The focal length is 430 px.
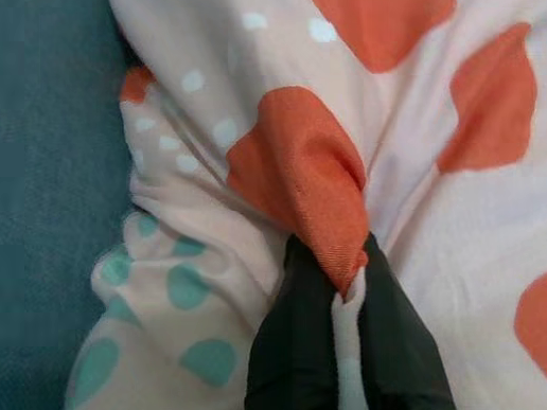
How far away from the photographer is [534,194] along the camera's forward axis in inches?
3.68

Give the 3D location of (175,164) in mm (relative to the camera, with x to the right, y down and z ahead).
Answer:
(-27, -11, 118)

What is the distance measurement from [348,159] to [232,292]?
0.126 feet

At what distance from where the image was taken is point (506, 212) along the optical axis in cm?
9.3

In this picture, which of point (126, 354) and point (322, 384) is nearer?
point (322, 384)

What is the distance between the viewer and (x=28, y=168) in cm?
13.9

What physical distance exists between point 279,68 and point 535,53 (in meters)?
0.066

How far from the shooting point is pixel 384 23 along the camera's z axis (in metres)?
0.106

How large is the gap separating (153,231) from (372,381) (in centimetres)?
7.5

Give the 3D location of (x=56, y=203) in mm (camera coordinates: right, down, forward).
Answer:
(-68, 0, 139)

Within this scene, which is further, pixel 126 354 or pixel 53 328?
pixel 53 328

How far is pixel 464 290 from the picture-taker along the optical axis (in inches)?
3.45

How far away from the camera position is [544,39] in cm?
10.5

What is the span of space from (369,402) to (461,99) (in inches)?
2.81

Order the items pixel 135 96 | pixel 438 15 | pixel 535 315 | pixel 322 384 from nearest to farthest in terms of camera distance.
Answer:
pixel 322 384, pixel 535 315, pixel 438 15, pixel 135 96

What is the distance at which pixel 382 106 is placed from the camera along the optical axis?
0.333 feet

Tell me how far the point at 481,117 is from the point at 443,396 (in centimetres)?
6.6

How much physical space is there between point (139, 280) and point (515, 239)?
0.286 ft

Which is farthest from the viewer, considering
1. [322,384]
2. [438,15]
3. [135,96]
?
[135,96]

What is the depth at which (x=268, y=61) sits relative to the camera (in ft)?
0.309

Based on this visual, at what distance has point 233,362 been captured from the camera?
0.299 ft

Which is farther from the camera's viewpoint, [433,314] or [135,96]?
[135,96]

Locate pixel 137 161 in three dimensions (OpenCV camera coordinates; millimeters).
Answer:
(-40, -13, 129)
